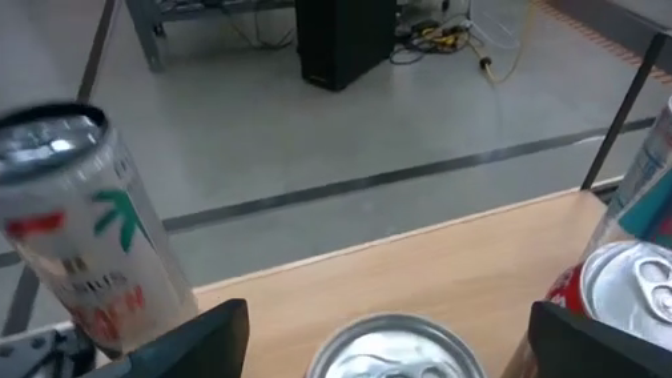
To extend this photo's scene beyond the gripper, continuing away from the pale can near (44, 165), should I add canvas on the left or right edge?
right
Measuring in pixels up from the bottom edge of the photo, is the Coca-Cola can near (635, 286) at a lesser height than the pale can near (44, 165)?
yes
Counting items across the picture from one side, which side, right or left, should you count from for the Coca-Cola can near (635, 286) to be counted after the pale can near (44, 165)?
left
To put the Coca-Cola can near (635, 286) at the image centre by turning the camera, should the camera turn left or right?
right
